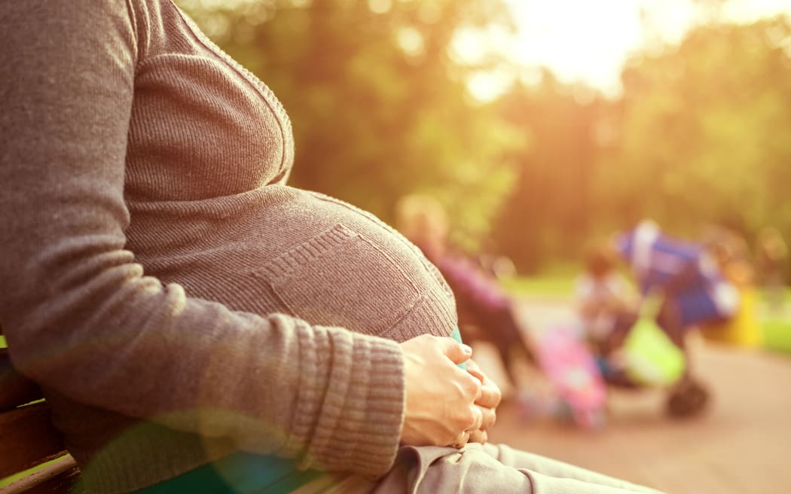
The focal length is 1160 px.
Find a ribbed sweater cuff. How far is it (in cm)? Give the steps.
Pixel: (352, 404)
Opposite edges: (343, 469), (363, 335)
Span in the image = √((363 - 343)² + (469 - 335)²) = 135 px
Physical span ≈ 11.5 cm
Distance = focal length · physical span / span in the image = 1160 · 11.5 / 135 = 98.8 cm
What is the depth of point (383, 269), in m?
1.11
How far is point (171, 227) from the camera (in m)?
1.04
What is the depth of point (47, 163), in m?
0.93
